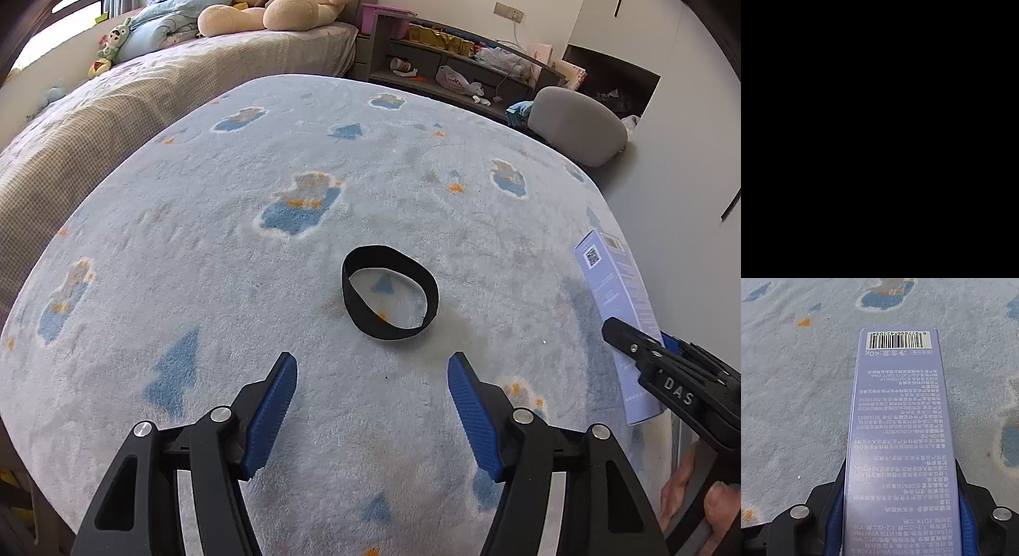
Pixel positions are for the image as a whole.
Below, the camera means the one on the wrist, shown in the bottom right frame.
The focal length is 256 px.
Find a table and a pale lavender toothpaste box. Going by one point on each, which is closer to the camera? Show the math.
Table: at (983, 354), depth ≈ 20.9 cm
Pale lavender toothpaste box: at (900, 479), depth ≈ 9.3 cm
Compare the depths: 9.3 < 20.9
Answer: pale lavender toothpaste box
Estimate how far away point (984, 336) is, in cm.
22.4
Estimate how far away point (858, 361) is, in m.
0.13
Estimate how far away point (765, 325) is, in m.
0.25
